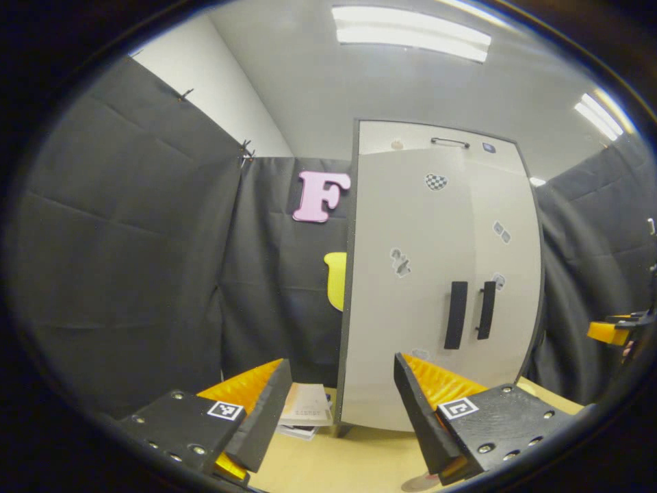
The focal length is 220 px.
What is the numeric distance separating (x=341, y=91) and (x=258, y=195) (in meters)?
1.498

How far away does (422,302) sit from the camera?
1.307 feet

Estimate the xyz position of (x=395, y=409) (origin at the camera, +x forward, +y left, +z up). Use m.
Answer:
(0.391, -0.168, -0.476)

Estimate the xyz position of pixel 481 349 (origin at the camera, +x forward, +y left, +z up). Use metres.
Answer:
(0.383, -0.374, -0.287)

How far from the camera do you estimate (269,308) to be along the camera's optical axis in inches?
37.64

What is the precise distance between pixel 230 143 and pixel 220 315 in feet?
3.571

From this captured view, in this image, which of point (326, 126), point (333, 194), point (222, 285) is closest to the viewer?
point (222, 285)

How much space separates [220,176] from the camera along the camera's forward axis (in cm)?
101.8

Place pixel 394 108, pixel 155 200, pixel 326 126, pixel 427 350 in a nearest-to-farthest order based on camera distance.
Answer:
pixel 427 350, pixel 155 200, pixel 394 108, pixel 326 126

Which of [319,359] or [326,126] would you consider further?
[326,126]

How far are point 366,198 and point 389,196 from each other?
0.194ft

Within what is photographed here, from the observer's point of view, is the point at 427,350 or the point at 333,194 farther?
the point at 333,194

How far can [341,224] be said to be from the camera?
1.119 meters

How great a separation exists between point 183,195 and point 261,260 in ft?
1.674

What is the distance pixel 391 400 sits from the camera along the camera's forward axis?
0.397 metres

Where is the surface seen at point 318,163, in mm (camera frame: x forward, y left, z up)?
(1256, 64, 575)

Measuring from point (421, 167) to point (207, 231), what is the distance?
0.924 metres

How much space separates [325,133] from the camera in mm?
2299

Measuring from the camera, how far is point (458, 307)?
0.346 metres

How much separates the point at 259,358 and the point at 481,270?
99.4 centimetres

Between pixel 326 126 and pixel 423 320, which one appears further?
pixel 326 126

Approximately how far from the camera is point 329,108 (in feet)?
6.081

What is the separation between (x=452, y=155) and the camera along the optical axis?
39.2 centimetres
